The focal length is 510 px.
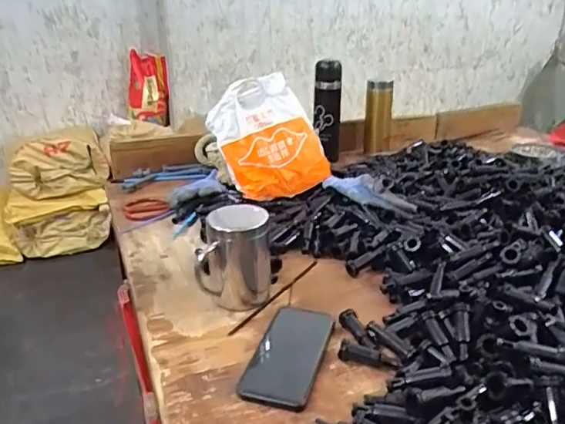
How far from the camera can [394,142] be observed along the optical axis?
1.273 metres

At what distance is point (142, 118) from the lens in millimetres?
2415

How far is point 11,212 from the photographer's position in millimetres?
2119

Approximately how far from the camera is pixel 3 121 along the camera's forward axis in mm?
2535

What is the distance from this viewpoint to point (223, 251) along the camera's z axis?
2.115 feet

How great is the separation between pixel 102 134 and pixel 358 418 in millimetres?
2298

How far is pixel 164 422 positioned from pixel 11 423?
1.173 meters

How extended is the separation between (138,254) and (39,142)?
1.521 metres

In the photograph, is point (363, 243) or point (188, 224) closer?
point (363, 243)

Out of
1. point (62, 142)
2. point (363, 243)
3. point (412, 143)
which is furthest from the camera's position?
point (62, 142)

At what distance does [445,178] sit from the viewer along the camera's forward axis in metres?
0.959

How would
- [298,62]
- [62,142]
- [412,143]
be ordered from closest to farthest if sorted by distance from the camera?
[412,143] < [62,142] < [298,62]

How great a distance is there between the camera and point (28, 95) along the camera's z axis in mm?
2484

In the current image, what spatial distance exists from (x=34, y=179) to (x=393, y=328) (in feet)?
6.096

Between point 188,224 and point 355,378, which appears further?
point 188,224

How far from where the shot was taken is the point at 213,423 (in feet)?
1.612

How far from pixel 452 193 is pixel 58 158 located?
1699 millimetres

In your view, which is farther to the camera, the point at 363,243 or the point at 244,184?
the point at 244,184

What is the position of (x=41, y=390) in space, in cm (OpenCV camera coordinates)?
(-69.8, 51.6, 147.2)

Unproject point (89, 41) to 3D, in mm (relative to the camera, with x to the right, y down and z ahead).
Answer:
(-945, -838, 2497)

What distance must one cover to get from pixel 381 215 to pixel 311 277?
0.196m

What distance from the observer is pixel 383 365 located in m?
0.560

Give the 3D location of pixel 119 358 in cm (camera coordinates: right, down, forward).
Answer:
(-48.7, 43.8, 151.7)
